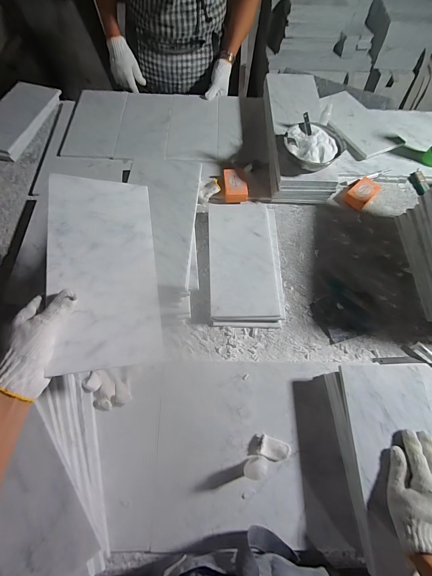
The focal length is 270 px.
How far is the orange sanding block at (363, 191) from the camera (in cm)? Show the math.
Edge pixels: (374, 181), (349, 206)
True size ≈ 9.9 cm
Apparent size = sqrt((374 - 349)^2 + (206 - 181)^2) = 35 px
Depth = focal length * true size / apparent size = 270 * 9.9 / 35 = 76.4 cm
